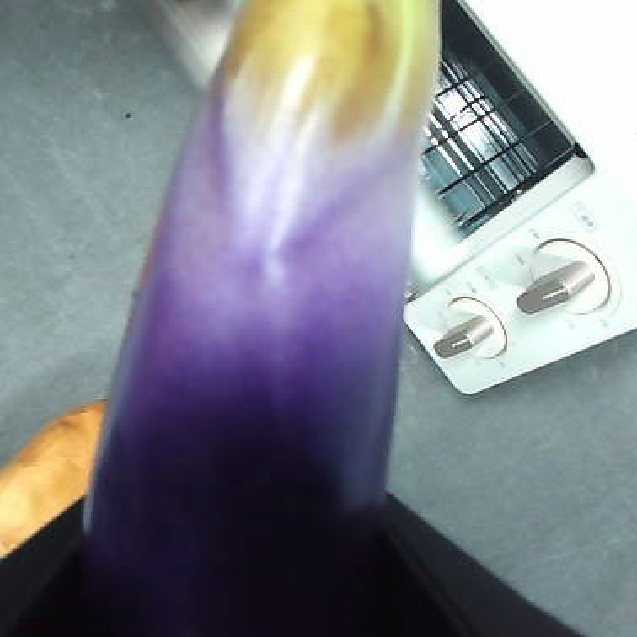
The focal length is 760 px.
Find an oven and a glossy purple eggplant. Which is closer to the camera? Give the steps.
Oven: at (587, 184), depth ≈ 30.3 cm
Glossy purple eggplant: at (267, 405), depth ≈ 8.0 cm
Depths: 8.0 < 30.3
Answer: glossy purple eggplant
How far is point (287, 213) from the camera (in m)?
0.080
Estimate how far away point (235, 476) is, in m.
0.079
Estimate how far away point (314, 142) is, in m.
0.081
